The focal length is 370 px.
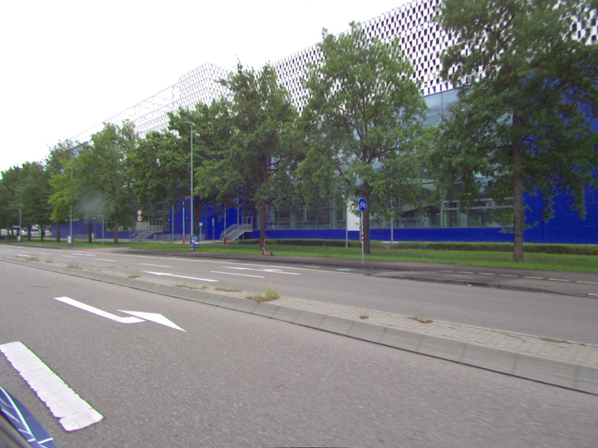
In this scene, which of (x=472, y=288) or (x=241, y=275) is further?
(x=241, y=275)

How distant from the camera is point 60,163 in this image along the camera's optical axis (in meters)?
57.7

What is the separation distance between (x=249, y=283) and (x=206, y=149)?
87.6 feet

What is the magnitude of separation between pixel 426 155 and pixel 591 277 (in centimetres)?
1007

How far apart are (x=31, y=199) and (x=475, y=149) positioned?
71.7 metres

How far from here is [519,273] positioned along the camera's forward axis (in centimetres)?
1280

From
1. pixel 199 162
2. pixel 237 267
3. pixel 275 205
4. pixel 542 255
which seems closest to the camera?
pixel 237 267

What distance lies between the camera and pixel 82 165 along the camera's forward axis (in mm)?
47569

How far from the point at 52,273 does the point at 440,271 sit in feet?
47.4

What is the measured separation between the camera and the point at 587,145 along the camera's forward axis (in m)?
14.7

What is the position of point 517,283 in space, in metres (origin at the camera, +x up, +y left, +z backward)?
(-1.67, -6.31, -10.56)

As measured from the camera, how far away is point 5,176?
78168 mm

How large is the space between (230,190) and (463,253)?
18.9 m

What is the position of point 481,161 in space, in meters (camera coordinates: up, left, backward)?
(2.62, -7.88, -15.86)

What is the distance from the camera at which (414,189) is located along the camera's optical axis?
25.3m

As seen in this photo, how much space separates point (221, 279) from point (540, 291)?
9.14 metres

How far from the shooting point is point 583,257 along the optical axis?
65.5 ft

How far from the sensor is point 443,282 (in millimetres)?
11627

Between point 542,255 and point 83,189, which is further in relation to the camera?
point 83,189

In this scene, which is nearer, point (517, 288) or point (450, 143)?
point (517, 288)

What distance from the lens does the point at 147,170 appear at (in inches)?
1379

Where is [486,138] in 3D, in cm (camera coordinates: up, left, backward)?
(383, -867, -1695)

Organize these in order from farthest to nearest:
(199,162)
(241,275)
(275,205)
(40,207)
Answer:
(40,207), (199,162), (275,205), (241,275)
